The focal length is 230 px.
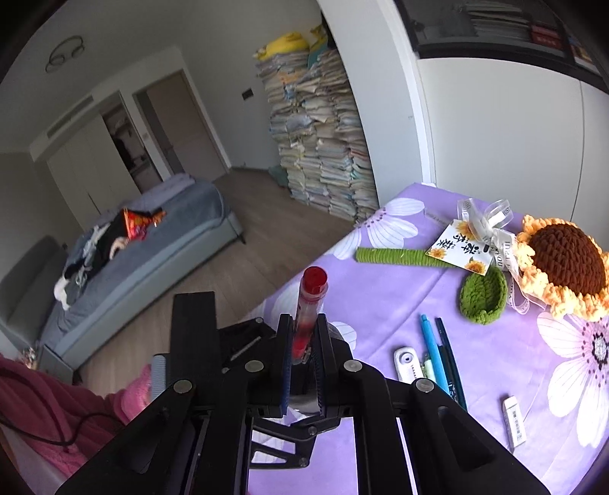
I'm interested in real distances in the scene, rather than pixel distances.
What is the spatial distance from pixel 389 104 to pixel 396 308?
67.7 centimetres

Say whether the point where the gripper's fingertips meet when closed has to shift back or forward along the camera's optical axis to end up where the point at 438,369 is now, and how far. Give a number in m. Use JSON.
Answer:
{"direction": "forward", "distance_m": 0.062}

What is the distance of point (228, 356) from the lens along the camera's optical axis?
19.2 cm

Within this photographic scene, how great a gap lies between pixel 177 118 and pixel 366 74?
3.648m

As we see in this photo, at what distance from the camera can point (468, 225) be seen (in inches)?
11.64

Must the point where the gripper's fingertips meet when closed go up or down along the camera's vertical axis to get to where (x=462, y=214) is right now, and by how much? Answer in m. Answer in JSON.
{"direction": "up", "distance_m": 0.110}

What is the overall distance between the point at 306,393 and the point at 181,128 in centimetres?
415.2

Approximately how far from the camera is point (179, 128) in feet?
9.854

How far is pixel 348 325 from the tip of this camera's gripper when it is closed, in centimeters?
17.2

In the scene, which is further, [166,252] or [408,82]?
[166,252]

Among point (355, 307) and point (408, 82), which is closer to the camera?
point (355, 307)

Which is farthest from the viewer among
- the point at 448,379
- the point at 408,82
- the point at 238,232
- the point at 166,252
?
the point at 238,232

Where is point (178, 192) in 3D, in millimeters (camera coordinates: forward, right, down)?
(1685, -1021, -559)

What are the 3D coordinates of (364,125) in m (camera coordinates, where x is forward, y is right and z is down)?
(0.753, 0.231, -0.503)

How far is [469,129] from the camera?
488 mm

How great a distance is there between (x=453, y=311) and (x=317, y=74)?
3.640 feet

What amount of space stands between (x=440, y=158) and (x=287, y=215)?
121.5cm

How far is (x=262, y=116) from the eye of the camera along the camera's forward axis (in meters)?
2.008

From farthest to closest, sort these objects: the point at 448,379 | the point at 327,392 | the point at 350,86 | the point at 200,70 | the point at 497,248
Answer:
the point at 200,70
the point at 350,86
the point at 497,248
the point at 448,379
the point at 327,392

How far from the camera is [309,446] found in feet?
0.457

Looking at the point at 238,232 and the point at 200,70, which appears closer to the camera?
the point at 238,232

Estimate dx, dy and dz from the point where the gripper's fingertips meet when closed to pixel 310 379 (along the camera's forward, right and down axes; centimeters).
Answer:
(1.6, 0.4, 4.5)

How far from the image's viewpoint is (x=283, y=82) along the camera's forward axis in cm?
105.0

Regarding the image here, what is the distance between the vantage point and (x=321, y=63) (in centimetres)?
75.1

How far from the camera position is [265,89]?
1.181m

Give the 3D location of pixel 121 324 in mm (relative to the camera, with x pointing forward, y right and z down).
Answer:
(1249, -1274, 452)

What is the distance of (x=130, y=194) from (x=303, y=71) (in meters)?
3.763
